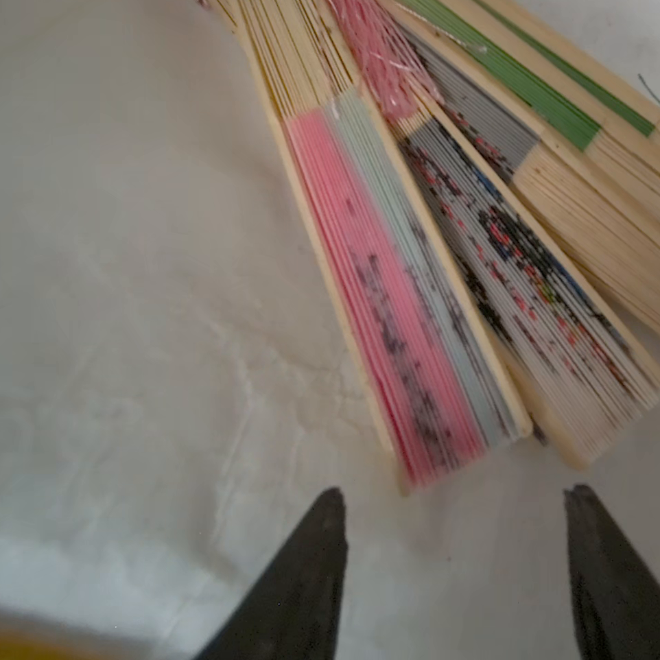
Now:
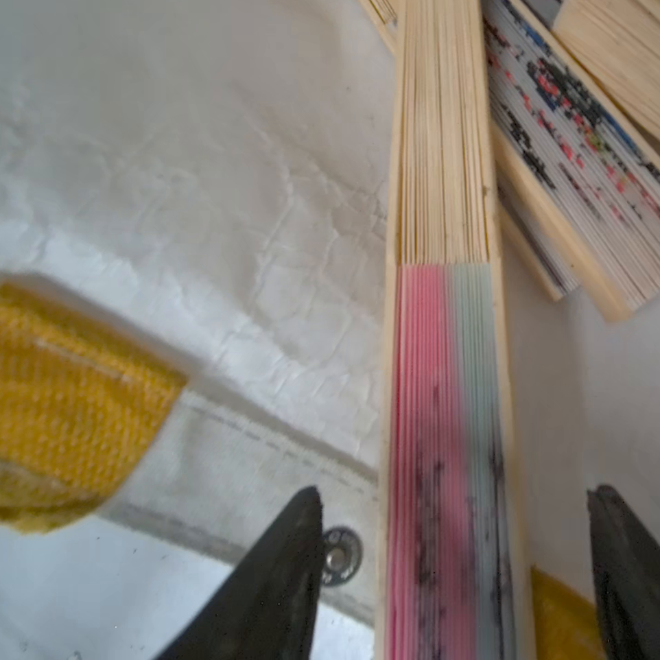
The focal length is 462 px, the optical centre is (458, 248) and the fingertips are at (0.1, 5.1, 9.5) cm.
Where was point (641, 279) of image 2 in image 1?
[596, 432]
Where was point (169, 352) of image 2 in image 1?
[103, 645]
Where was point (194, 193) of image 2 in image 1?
[140, 427]
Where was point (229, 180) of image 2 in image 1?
[181, 396]
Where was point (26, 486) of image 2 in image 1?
out of view
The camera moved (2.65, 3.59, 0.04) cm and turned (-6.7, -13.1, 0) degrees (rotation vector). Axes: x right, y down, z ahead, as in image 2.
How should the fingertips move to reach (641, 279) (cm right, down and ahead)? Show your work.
In image 1: (596, 432)
Lens distortion: small, but non-square pixels can throw off triangulation
Depth ≈ 13.6 cm
Right of the camera = (x - centre x) * depth / focal length = (641 - 458) * 13.6 / 462 = 5.4 cm
Down from the camera = (y - centre y) * depth / focal length = (279 - 248) * 13.6 / 462 = 0.9 cm
From the fingertips = (right, down, depth) - fingertips = (5.4, 0.9, 13.6) - (0.1, 5.1, 9.5) = (5.3, -4.2, 4.1) cm
Between the fingers? no
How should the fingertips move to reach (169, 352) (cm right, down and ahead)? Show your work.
In image 1: (103, 645)
Lens distortion: small
With the camera's turn undone = (103, 645) rotated by (6.7, 13.1, 0) degrees = (268, 519)
Parallax in y = 519 - 352 = 167 px
Pixels from centre = 519 - 248 = 271 px
Depth = (focal length * move down - pixels from centre * move ahead) / parallax = (462 * 3.59 - 271 * 0.04) / 167 = (1658.58 - 10.84) / 167 = 1647.74 / 167 = 9.9 cm
Right of the camera = (x - centre x) * depth / focal length = (169 - 458) * 9.9 / 462 = -6.2 cm
Down from the camera = (y - centre y) * depth / focal length = (352 - 248) * 9.9 / 462 = 2.2 cm
From the fingertips = (right, down, depth) - fingertips = (-6.2, 2.2, 9.9) - (0.1, 5.1, 9.5) = (-6.3, -2.9, 0.4) cm
Between the fingers? no
